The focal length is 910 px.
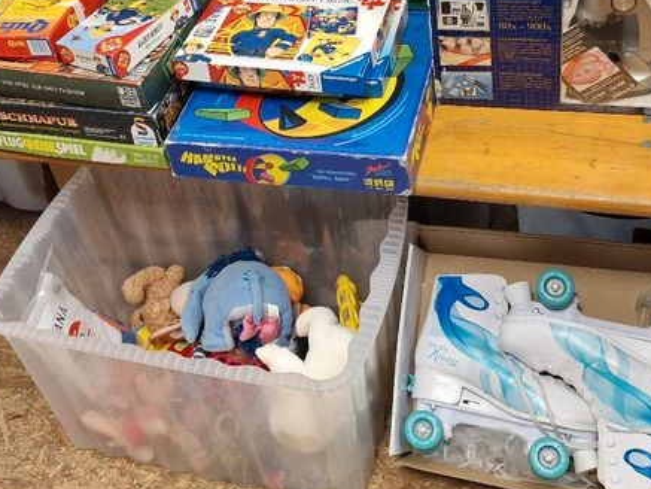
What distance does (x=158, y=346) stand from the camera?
2.27 metres

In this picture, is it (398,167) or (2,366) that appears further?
(2,366)

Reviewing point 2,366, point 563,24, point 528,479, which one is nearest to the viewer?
point 563,24

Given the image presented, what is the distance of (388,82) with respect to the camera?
1.71 metres

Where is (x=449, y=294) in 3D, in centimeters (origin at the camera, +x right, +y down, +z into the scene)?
(28, 11, 209)

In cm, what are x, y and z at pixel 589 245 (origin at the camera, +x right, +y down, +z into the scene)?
(59, 0, 207)

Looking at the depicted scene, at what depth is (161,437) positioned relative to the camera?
6.91ft

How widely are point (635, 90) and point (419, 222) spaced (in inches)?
31.8

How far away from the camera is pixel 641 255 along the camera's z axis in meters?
2.05

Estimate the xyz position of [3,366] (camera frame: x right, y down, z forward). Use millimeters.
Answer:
(-865, 321, 2479)

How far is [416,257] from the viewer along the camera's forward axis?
2137 mm

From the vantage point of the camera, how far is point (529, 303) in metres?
2.05

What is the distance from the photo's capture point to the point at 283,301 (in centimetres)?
217

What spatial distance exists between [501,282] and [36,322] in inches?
41.3

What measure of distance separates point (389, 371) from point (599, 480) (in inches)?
19.8

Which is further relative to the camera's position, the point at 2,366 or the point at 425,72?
the point at 2,366

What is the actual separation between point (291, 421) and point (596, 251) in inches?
30.9

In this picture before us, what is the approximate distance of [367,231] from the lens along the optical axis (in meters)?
2.20

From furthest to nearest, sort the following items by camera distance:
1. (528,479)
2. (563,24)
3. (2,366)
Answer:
1. (2,366)
2. (528,479)
3. (563,24)

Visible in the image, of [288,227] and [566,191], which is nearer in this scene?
[566,191]

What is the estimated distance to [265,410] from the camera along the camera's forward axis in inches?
74.7

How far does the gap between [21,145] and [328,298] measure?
2.92 ft

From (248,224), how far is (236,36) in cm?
68
